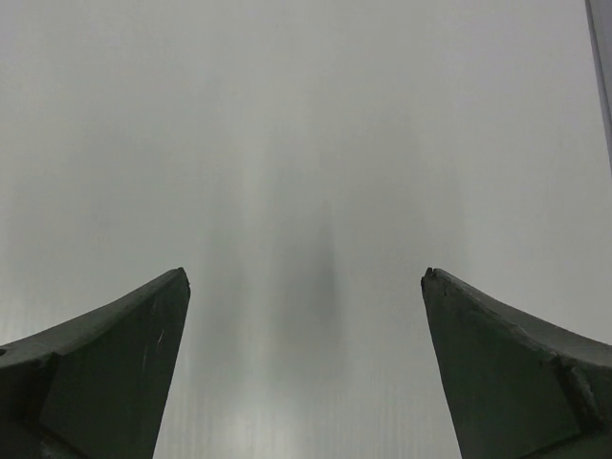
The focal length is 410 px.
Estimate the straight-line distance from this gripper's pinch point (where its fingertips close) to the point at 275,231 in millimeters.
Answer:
87

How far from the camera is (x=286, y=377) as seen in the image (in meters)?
0.218

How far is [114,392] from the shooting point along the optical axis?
93 mm

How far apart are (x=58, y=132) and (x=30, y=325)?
0.097 metres

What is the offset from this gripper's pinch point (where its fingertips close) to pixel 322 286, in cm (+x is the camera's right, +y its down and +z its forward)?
(1.0, 1.5, 8.4)

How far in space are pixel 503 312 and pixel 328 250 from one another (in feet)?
0.472

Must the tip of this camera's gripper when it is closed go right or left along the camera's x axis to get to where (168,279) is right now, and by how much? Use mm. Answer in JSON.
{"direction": "left", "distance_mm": 43}

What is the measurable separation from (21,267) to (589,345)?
22.3cm

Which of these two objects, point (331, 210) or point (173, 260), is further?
point (331, 210)

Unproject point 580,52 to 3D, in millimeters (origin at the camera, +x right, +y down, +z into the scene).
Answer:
(224, -145, 333)

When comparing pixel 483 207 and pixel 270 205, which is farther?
pixel 483 207

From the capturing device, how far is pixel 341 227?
24.4cm

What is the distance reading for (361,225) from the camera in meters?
0.248

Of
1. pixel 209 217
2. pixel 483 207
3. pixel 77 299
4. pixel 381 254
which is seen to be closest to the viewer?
pixel 77 299

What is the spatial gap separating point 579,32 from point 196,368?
0.387 m

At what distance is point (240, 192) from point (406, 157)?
0.363ft

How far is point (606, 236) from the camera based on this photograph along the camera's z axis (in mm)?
298

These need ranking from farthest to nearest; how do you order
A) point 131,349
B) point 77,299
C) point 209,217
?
point 209,217
point 77,299
point 131,349

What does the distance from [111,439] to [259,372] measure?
0.417ft

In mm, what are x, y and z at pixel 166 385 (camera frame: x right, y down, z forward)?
(-43, 48, 128)

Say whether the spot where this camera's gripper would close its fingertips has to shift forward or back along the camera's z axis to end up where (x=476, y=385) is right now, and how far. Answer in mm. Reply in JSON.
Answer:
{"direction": "back", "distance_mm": 47}

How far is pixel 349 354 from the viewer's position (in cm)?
23.0

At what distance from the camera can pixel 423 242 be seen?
0.257m

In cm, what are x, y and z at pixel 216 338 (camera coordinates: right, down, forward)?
(-4.6, 5.6, 21.3)

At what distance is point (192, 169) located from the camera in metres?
0.228

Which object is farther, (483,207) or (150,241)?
(483,207)

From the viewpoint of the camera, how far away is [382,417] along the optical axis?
22.7cm
